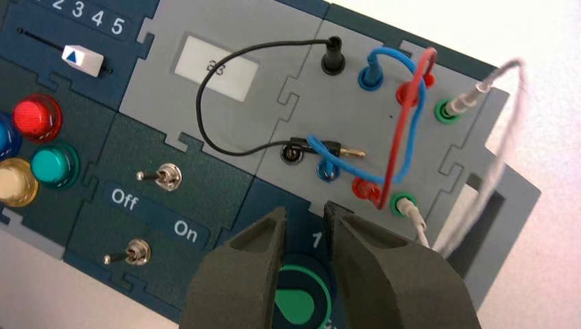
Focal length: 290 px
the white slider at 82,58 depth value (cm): 17.3
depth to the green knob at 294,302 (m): 0.154
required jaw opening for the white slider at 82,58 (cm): 1.4
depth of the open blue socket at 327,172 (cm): 16.8
